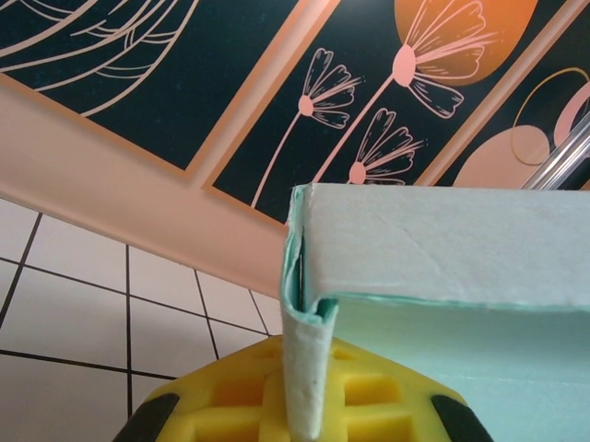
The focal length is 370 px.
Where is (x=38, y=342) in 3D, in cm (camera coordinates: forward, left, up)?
(27.9, 19.7, -9.2)

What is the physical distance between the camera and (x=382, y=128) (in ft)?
1.860

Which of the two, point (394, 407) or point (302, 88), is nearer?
point (394, 407)

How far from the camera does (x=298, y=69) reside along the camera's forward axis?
0.474m

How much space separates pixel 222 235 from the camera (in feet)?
1.820

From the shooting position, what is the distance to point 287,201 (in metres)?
0.568

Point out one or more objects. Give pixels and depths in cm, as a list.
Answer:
- paper box (442,258): 5.2 cm

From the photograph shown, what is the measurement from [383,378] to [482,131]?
688 mm

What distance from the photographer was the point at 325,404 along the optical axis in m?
0.061

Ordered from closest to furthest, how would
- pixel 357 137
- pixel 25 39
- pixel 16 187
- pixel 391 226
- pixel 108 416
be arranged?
pixel 391 226 < pixel 108 416 < pixel 25 39 < pixel 16 187 < pixel 357 137

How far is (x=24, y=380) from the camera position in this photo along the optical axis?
24.9cm

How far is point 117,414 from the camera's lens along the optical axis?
271 millimetres

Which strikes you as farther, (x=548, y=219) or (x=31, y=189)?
(x=31, y=189)

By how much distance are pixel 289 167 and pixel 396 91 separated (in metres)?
0.197

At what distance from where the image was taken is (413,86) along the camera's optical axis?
550mm

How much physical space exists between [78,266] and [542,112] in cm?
79.6

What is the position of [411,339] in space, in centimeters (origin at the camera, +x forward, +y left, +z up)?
(9.7, -3.2, -3.1)

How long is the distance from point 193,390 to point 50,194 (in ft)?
1.519
